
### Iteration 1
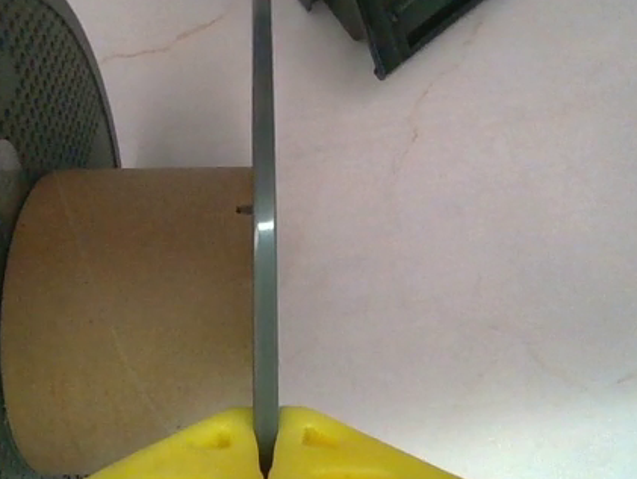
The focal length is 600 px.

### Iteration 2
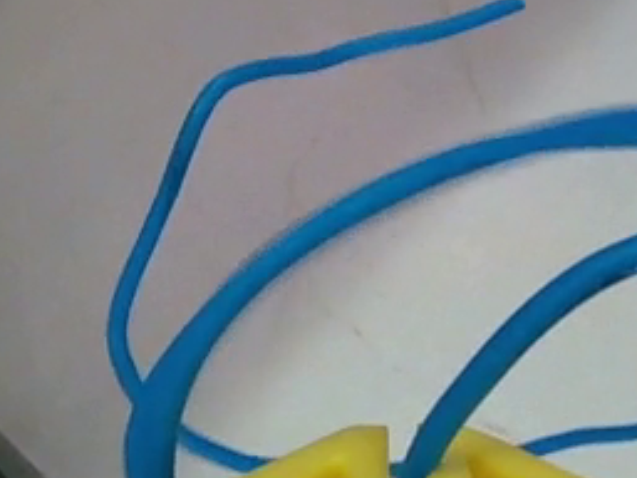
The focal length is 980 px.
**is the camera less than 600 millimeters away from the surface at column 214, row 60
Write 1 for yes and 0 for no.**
1

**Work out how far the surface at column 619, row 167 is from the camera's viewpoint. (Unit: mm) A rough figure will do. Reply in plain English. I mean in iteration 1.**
Roughly 297 millimeters.

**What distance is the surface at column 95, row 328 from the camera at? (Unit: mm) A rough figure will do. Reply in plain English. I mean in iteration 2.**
Estimated at 427 millimeters.

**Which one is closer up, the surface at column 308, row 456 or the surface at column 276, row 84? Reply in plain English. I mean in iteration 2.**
The closer one is the surface at column 308, row 456.

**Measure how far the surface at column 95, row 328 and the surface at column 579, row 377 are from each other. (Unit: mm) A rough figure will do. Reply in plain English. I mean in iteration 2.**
They're about 216 millimeters apart.

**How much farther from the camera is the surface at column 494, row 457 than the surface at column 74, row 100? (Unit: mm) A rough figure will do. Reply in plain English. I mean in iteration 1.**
The surface at column 494, row 457 sits 121 millimeters further back.

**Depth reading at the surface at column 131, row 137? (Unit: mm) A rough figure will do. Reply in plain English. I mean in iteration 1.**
Close to 274 millimeters.

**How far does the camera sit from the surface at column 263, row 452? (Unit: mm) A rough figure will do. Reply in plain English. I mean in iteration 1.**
About 79 millimeters from the camera.

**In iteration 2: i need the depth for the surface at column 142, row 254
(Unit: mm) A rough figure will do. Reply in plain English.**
It's about 433 millimeters away.

